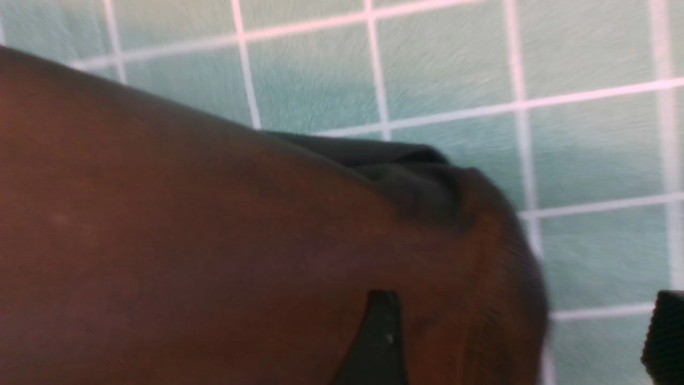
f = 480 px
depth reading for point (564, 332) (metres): 0.179
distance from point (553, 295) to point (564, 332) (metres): 0.015
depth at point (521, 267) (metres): 0.173
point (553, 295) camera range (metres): 0.177
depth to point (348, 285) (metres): 0.181
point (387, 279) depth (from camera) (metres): 0.178
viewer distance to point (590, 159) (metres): 0.168
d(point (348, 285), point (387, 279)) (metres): 0.015
